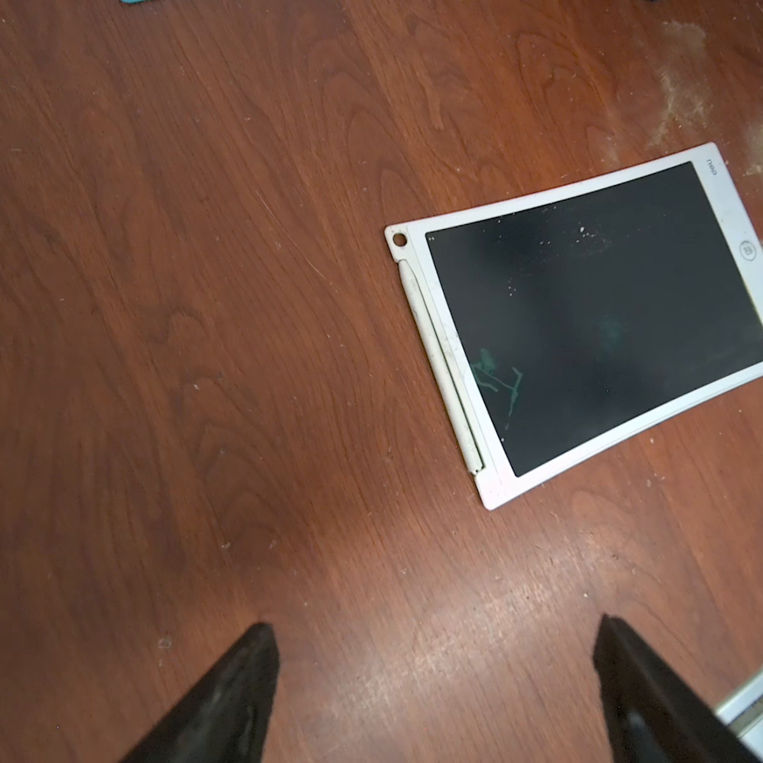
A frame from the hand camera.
[INFO] Up/down to aim the fingers at the white-framed tablet (camera frame): Up.
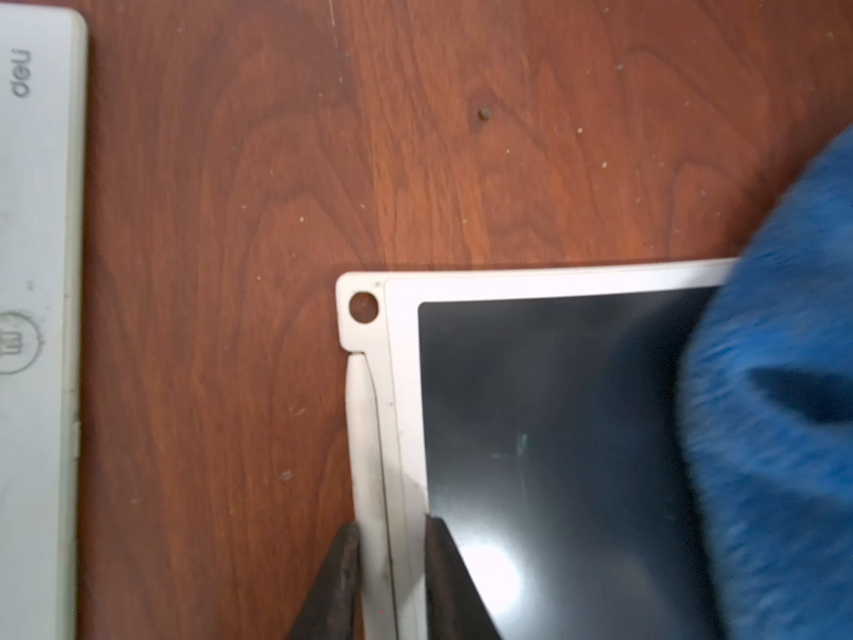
[INFO] Up/down to aim the fingers at the tablet at pixel (510, 383) (camera frame): Up.
